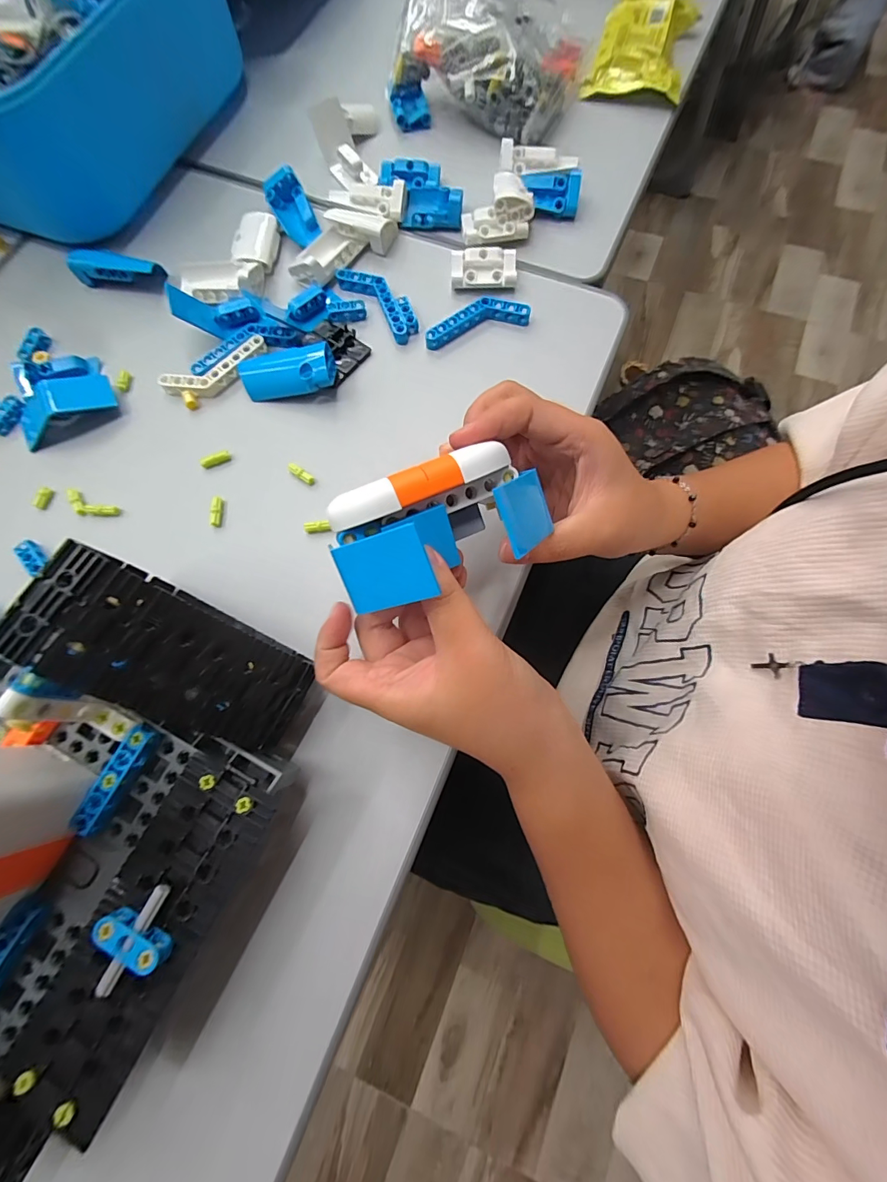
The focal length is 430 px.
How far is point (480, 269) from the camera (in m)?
0.334
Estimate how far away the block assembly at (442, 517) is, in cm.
19.2
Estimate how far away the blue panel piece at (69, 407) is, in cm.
31.1
